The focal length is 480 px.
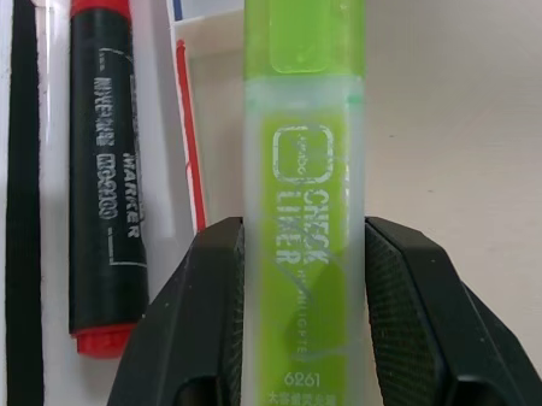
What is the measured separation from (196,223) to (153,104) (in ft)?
0.153

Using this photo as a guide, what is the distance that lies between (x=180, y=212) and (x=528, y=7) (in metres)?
0.117

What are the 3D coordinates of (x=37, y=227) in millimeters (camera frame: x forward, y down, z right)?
(126, 6, -62)

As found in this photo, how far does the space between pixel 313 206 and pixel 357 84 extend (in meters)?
0.026

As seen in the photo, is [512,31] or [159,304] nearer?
[159,304]

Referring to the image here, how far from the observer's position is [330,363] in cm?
9.0

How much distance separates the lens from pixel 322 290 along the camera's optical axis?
0.091m

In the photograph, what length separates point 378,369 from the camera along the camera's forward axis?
0.088m

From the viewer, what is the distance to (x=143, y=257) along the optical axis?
11.5 cm

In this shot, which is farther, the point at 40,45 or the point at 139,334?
the point at 40,45

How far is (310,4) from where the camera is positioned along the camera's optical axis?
9.8 cm

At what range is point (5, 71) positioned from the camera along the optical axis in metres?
0.129

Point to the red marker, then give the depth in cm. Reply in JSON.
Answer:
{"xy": [104, 211], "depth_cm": 11.4}

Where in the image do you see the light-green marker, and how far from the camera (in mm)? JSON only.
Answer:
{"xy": [305, 92], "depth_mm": 95}

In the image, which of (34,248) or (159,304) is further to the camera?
(34,248)

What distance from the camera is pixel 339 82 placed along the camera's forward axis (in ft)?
0.311

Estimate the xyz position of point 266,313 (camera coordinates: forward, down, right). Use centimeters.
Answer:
(9.3, 2.2, -0.1)

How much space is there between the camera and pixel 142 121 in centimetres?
13.4

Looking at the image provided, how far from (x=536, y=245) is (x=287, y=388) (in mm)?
69
